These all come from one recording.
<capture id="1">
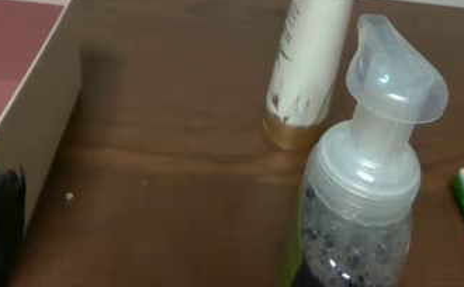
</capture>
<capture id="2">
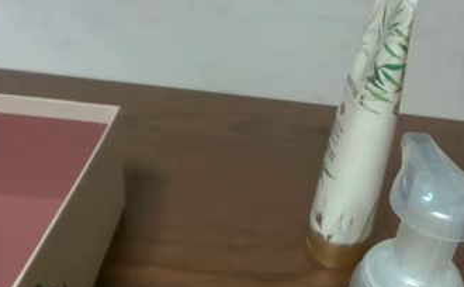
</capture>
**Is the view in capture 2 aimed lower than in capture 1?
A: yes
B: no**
B: no

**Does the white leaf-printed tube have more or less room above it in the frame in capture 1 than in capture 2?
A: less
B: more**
A: less

